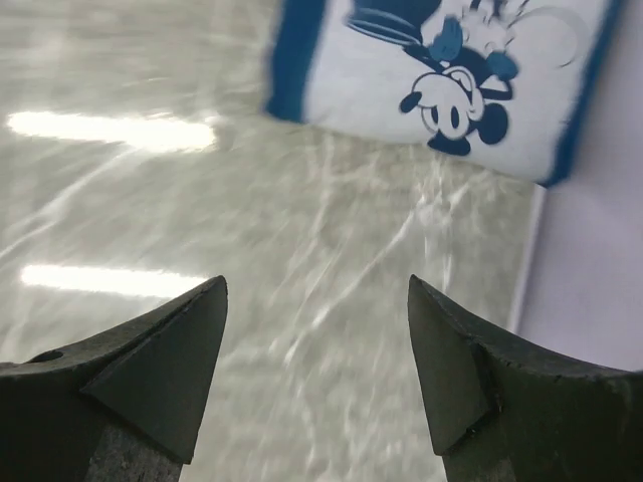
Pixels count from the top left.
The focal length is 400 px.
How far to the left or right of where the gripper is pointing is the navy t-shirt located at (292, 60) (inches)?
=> left by 0.8 in
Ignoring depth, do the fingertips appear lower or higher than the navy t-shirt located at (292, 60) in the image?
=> lower
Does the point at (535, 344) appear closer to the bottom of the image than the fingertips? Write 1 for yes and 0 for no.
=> 1
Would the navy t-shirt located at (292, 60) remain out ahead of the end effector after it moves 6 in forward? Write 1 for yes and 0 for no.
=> 1
